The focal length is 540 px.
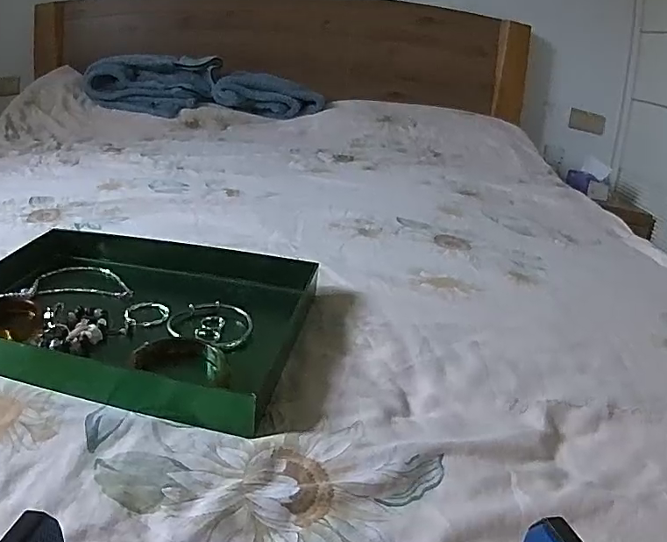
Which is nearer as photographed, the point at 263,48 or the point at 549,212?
the point at 549,212

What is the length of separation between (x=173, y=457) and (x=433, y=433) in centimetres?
16.5

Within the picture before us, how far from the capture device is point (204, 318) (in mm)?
448

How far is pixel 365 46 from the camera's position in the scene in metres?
1.827

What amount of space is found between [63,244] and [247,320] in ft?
0.822

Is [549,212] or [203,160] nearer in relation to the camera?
[549,212]

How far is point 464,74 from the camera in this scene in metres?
1.869

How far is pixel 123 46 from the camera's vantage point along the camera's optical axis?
5.878ft

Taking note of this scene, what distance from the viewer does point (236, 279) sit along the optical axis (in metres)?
0.527

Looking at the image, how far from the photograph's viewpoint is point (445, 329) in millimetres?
476

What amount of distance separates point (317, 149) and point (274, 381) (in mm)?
1033

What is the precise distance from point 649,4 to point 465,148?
48.45 inches

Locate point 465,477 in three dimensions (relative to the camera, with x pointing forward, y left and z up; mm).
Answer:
(297, -80, -119)

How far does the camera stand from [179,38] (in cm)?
179.5

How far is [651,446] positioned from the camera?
13.39 inches

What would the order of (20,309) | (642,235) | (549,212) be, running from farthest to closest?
(642,235) → (549,212) → (20,309)

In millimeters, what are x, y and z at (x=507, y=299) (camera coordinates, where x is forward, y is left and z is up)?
(557, -185, -26)
